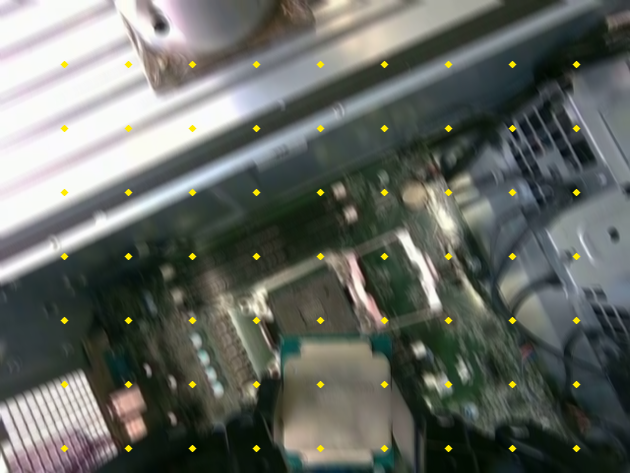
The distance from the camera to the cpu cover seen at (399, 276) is 313 mm.
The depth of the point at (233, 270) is 314 mm.
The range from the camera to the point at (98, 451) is 255 mm.
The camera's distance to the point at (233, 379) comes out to 309 mm.
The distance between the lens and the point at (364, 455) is 153 mm.
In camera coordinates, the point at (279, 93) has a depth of 351 mm.
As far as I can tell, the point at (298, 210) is 317 mm from the camera.
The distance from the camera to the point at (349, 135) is 233 mm.
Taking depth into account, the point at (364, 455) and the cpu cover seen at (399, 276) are 176 mm apart.
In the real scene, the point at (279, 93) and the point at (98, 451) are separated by 309 mm, point to point.
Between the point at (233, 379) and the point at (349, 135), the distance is 207 mm.
